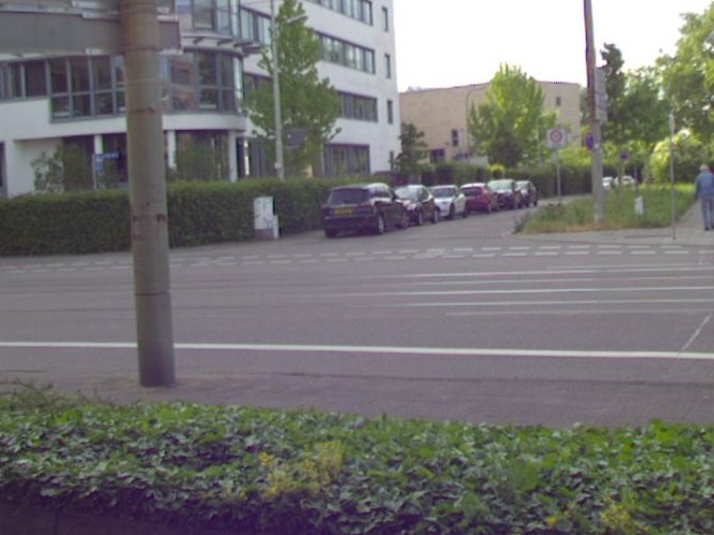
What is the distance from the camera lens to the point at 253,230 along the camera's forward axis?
3435cm

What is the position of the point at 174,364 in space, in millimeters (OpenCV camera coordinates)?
(-1615, 830, 9590)

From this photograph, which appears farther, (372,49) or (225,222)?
(372,49)

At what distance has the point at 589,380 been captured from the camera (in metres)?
9.46

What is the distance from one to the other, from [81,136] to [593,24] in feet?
68.9

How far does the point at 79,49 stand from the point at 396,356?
436cm

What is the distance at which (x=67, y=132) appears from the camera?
137 ft

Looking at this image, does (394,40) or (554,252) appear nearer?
(554,252)

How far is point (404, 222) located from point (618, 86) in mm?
9409

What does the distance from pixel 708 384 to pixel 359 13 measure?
2416 inches

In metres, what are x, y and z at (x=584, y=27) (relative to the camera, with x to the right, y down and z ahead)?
(6.50, -6.66, 30.14)

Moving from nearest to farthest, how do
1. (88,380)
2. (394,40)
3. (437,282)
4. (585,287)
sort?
1. (88,380)
2. (585,287)
3. (437,282)
4. (394,40)

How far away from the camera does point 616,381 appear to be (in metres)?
9.35

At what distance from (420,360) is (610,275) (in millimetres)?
7854

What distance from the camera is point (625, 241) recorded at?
27184 millimetres

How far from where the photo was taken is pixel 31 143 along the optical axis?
42.4 metres

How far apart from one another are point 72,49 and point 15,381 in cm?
337

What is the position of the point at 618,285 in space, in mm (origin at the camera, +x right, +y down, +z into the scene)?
(4018, 250, 16429)

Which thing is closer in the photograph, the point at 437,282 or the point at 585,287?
the point at 585,287

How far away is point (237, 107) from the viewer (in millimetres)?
43109

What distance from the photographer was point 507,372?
10084 millimetres

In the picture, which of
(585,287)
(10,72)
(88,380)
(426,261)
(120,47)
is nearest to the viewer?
(120,47)

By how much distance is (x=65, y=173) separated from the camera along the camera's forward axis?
37.7 meters
